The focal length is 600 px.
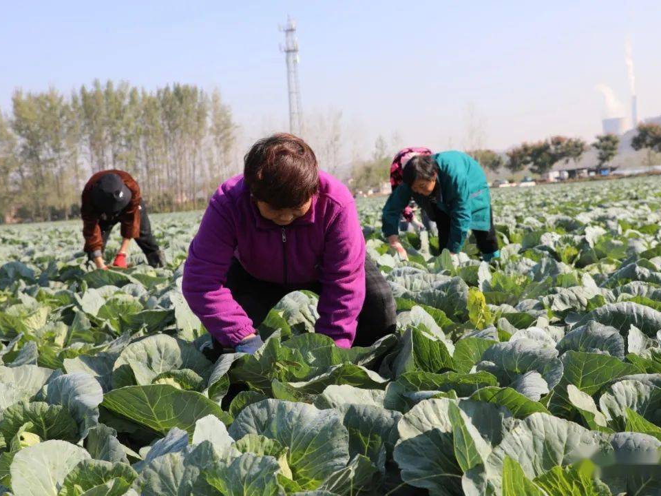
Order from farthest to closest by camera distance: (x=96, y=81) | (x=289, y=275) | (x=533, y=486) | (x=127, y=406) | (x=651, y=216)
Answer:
(x=96, y=81)
(x=651, y=216)
(x=289, y=275)
(x=127, y=406)
(x=533, y=486)

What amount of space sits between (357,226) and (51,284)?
4.16 metres

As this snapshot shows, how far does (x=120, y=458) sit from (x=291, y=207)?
3.32 feet

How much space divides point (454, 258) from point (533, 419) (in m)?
3.39

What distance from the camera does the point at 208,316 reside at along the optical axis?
2.48 m

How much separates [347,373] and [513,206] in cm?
1332

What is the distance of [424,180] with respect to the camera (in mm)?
4745

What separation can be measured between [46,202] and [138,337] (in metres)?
53.3

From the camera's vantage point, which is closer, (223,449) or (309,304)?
(223,449)

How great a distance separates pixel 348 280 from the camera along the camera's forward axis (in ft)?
8.34

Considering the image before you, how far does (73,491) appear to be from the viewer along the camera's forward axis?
148 cm

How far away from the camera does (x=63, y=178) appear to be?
51442 mm

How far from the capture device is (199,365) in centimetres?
241

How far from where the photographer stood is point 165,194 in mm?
54512

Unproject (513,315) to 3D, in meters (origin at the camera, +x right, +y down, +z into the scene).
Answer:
(0.88, 0.33, 2.87)

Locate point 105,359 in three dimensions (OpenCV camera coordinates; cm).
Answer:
(-91, 45, 243)

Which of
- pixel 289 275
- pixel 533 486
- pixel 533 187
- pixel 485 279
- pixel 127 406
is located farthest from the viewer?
pixel 533 187

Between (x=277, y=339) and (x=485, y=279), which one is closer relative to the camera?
(x=277, y=339)

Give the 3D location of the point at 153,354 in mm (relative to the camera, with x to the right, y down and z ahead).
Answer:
(-692, 415, 2337)

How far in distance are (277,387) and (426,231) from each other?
196 inches

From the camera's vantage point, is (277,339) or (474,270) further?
(474,270)

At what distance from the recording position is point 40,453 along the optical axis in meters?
1.53

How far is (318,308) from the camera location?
103 inches
